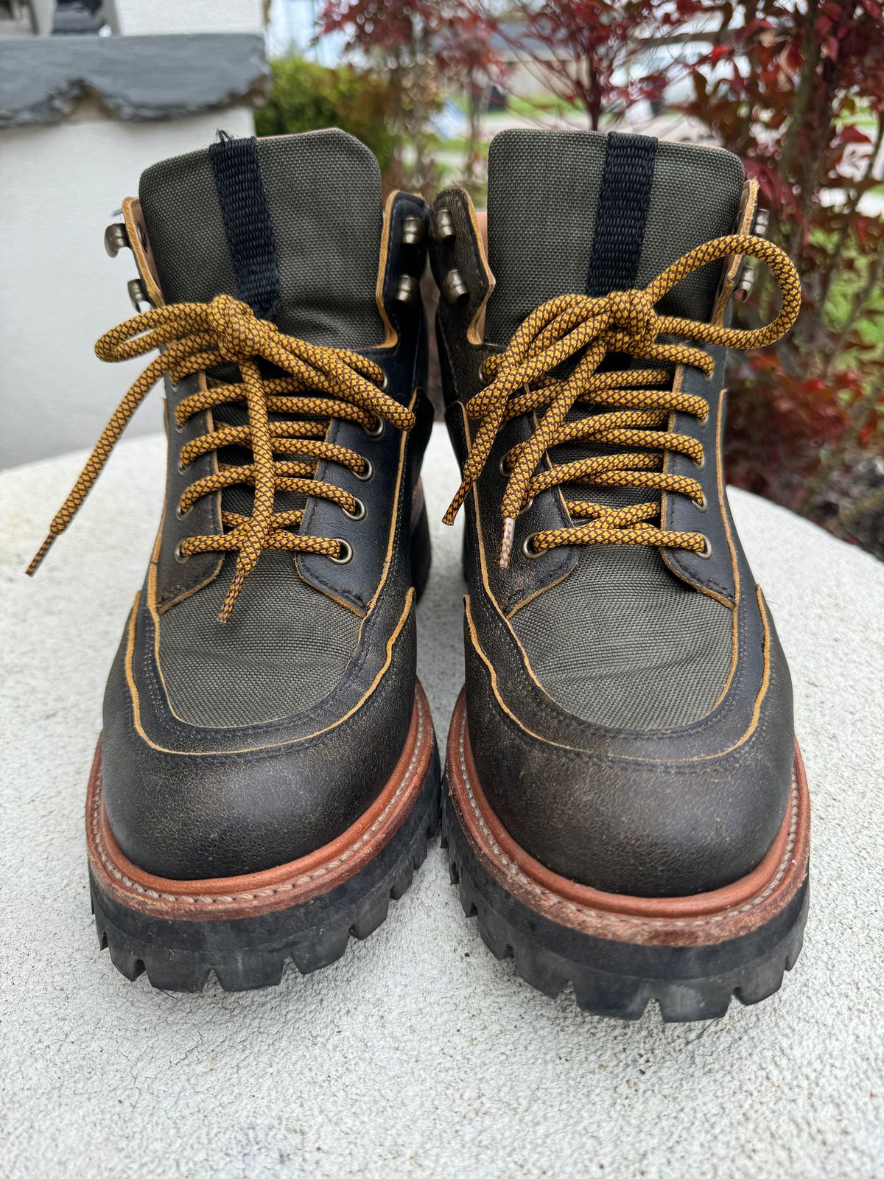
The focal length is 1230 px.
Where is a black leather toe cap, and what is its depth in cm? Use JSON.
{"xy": [634, 787], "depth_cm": 37.6}
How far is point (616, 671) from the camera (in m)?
0.41
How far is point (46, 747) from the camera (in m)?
0.52
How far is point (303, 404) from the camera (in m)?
0.49
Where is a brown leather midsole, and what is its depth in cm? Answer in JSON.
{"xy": [620, 908], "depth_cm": 37.0}
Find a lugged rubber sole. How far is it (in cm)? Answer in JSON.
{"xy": [626, 925], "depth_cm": 36.8}
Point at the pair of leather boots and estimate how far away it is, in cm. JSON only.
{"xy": [336, 569], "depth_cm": 45.7}
